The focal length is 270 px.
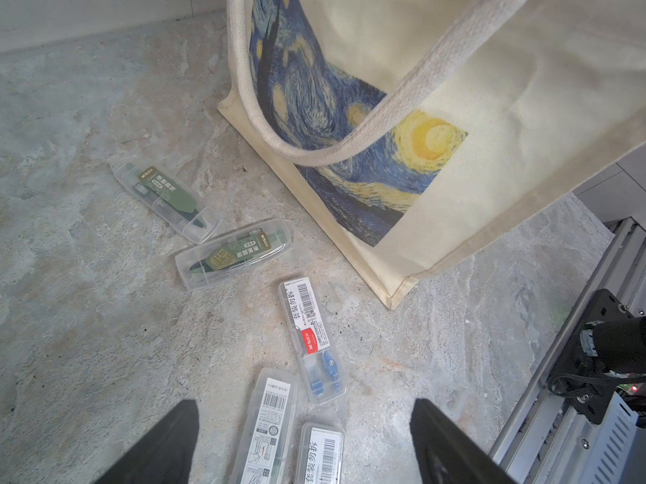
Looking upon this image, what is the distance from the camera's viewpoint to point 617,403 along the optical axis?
1.266 ft

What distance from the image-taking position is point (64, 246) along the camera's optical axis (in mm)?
260

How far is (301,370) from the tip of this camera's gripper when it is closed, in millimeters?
194

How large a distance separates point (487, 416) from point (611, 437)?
18.5 cm

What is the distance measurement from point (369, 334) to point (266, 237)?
0.161 metres

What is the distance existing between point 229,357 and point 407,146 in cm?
24.0

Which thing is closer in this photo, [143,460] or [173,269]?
[143,460]

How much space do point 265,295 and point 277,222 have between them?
0.083 metres

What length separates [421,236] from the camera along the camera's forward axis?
0.797ft

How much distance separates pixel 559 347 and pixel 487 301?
0.387 ft

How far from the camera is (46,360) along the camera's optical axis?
0.723ft

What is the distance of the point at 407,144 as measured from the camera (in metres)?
0.187

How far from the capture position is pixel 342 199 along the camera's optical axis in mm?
259

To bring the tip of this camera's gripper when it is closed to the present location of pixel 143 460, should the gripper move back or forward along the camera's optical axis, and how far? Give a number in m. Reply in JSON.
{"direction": "back", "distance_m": 0.032}

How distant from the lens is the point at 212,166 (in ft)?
1.135

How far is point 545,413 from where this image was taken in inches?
13.68

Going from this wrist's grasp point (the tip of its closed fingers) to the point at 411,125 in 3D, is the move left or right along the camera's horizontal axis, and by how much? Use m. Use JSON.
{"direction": "right", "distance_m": 0.060}

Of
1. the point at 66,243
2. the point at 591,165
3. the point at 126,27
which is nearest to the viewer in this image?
the point at 591,165

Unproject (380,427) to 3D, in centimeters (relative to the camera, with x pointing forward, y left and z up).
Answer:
(28.2, -6.0, -18.3)

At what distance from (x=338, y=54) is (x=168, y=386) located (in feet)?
0.941

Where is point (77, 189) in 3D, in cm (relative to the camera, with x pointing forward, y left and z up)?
(28.6, 27.1, 5.5)

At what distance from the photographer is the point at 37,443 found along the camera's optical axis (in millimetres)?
198

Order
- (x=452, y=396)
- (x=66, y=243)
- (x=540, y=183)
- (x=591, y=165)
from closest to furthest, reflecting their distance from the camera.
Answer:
(x=591, y=165), (x=540, y=183), (x=66, y=243), (x=452, y=396)

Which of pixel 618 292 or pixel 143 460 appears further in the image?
pixel 618 292

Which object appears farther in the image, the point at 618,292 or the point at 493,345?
the point at 618,292

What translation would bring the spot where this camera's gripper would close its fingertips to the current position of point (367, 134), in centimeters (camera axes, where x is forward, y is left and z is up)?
(7.2, -3.1, 11.3)

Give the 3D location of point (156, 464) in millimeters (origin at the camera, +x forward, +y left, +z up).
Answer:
(62, 41, -51)
